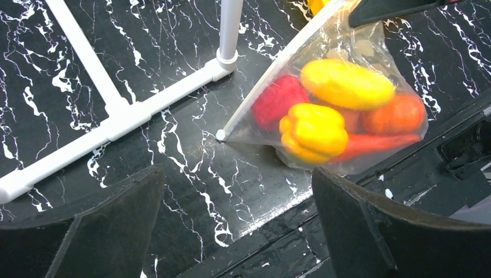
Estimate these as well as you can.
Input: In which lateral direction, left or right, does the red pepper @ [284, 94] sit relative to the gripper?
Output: Right.
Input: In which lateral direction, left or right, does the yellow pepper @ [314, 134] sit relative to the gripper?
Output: Right.
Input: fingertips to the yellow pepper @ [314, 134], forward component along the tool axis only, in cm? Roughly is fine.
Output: Approximately 12 cm.
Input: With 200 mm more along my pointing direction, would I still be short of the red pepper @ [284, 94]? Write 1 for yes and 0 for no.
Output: 0
